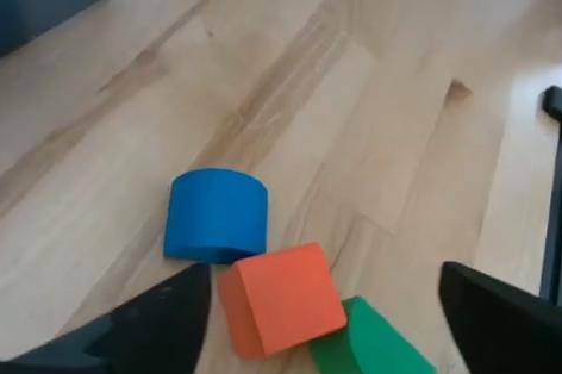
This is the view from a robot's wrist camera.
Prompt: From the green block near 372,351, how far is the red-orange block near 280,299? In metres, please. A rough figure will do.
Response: Just about 0.03 metres.

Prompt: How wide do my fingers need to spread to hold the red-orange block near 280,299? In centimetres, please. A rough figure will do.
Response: About 4 centimetres across.

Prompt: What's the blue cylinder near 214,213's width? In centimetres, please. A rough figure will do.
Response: Something like 3 centimetres.

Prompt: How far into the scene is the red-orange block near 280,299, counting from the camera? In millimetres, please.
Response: Its depth is about 117 millimetres.

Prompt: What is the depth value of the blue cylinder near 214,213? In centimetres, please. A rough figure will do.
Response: Estimated at 13 centimetres.

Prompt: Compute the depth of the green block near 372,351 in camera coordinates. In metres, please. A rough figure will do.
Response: The camera is 0.12 metres from the green block near 372,351.

